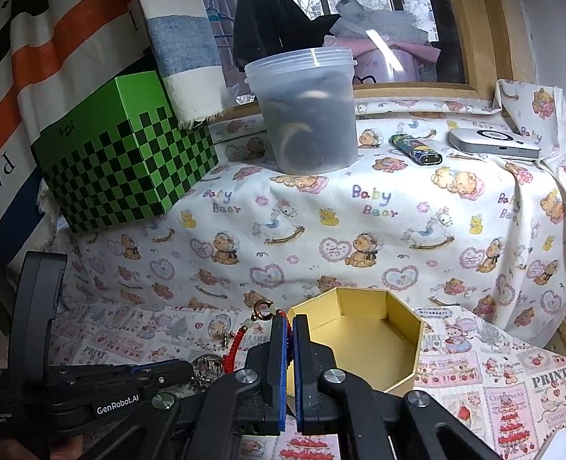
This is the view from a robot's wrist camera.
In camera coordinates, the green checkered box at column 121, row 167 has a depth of 21 cm.
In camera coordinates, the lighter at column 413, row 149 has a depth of 21 cm.
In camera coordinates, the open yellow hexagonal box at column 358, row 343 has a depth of 23 cm.
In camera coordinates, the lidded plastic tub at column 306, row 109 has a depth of 20 cm.
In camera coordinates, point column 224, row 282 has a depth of 29 cm.
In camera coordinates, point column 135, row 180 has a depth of 21 cm.
